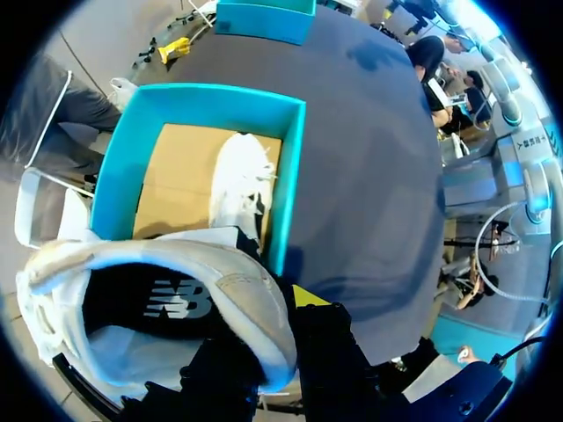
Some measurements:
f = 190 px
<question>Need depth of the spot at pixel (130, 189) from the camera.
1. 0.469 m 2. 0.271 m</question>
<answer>2</answer>
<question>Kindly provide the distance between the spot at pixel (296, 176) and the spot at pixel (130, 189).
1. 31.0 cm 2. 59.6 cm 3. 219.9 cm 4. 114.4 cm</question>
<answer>1</answer>
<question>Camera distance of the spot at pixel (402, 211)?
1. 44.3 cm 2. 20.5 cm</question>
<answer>1</answer>
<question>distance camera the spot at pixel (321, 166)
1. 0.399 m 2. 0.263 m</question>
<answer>1</answer>
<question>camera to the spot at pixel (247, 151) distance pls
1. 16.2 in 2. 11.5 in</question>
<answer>2</answer>
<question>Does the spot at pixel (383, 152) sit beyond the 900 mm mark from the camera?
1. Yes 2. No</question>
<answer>2</answer>
